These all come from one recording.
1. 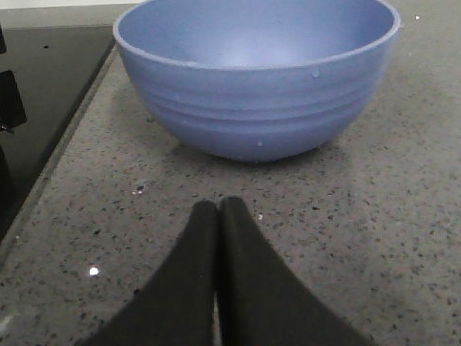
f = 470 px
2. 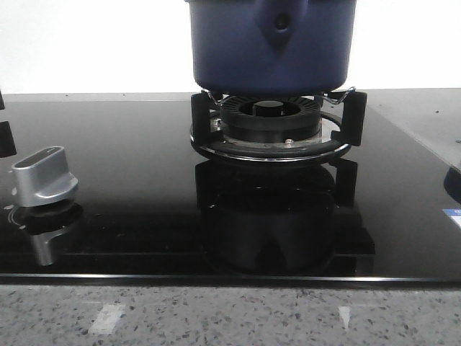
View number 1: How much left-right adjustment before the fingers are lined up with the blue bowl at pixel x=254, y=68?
1.3 cm to the right

